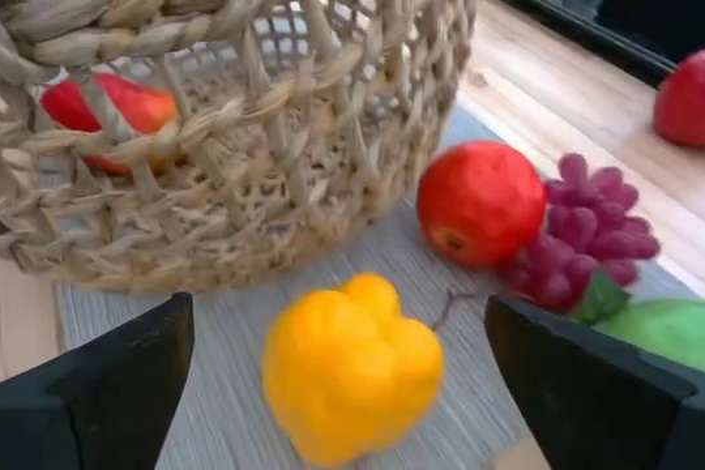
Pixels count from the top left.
**Should the gripper go up or down in the frame to approach the yellow pepper?**
down

**in this photo, which way does the red fruit near column 481, row 188 have to slide to end up at the yellow pepper: right or left?**
left

**From the camera's point of view, does the yellow pepper need to move closer or farther to get to the red fruit near column 481, row 188?**
farther

